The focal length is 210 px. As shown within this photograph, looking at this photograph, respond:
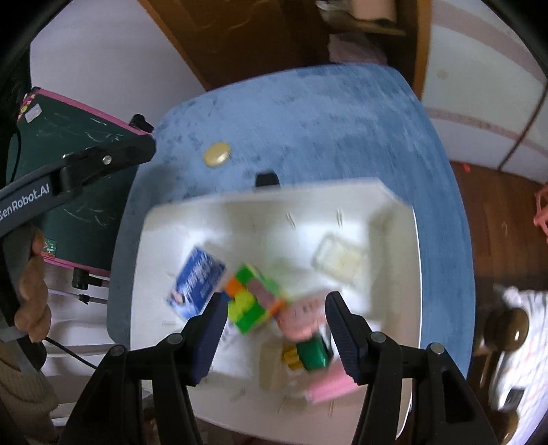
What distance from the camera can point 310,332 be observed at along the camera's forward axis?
19.1 cm

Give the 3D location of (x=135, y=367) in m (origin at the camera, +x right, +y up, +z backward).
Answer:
(-0.055, -0.048, -0.057)

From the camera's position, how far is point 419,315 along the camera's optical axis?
0.123 meters

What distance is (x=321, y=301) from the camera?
0.672 feet

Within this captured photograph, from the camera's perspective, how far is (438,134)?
2.186 ft

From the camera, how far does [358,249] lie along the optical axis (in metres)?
0.230

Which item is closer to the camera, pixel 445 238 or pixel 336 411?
pixel 336 411

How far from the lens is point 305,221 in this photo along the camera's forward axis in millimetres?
249

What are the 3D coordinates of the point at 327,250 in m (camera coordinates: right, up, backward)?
(0.058, -0.010, -0.241)

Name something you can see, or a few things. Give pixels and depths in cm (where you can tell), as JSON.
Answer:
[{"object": "clear plastic box", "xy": [339, 260]}, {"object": "blue packet", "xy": [199, 284], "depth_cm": 21.5}, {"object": "cube", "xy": [253, 298], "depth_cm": 19.8}, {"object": "tray", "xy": [274, 212], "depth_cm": 23.3}, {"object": "pink bar", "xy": [329, 387], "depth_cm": 16.5}, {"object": "green box", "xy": [313, 353], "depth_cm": 18.1}]

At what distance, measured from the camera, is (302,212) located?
0.227 m

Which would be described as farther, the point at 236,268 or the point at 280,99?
the point at 280,99

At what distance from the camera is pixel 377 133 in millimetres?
267

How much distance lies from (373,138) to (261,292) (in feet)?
0.878

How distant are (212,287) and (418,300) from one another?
0.193 metres

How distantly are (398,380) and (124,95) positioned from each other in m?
1.183

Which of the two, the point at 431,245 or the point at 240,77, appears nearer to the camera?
the point at 431,245

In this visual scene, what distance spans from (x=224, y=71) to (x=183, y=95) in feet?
1.070
